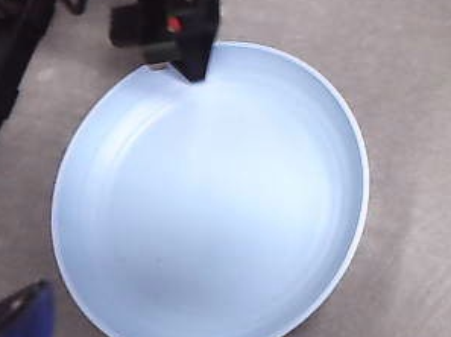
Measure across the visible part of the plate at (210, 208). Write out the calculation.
Real span ≈ 20.1 cm
Edges: (55, 253), (366, 156)
Apparent span = sqrt((366 - 55)^2 + (253 - 156)^2) = 326 px
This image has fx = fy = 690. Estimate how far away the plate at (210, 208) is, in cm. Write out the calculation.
Depth = focal length * real span / apparent span = 690 * 20.1 / 326 = 42.5 cm
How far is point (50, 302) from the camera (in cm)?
13.1
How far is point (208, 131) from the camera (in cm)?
45.0
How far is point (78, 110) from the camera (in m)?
0.488
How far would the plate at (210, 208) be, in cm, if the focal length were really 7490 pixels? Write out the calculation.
Depth = focal length * real span / apparent span = 7490 * 20.1 / 326 = 461.8 cm
